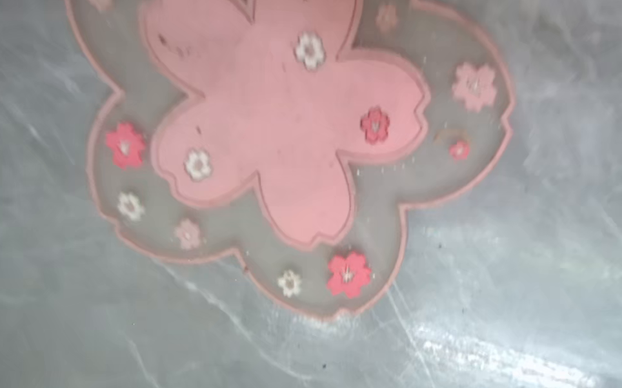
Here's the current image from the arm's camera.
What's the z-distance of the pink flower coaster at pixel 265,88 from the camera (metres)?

Estimated at 0.155 m.

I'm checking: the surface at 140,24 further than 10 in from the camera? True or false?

false

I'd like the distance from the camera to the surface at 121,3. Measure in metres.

It's about 0.159 m away.

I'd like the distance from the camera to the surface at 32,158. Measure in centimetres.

I'd estimate 18.6 cm.

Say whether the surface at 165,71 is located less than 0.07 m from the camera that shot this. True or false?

false

